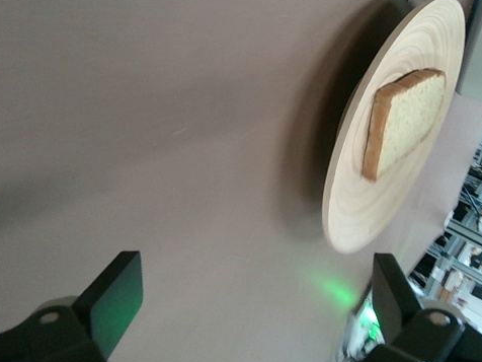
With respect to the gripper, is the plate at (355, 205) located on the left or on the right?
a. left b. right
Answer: b
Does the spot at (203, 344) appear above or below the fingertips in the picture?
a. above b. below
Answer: b
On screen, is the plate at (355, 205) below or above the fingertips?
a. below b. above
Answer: b
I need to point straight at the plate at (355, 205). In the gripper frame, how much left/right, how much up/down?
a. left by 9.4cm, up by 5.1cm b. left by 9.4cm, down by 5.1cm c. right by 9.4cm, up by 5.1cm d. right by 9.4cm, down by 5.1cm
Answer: d
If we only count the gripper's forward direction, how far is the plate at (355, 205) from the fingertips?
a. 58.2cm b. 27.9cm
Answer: b
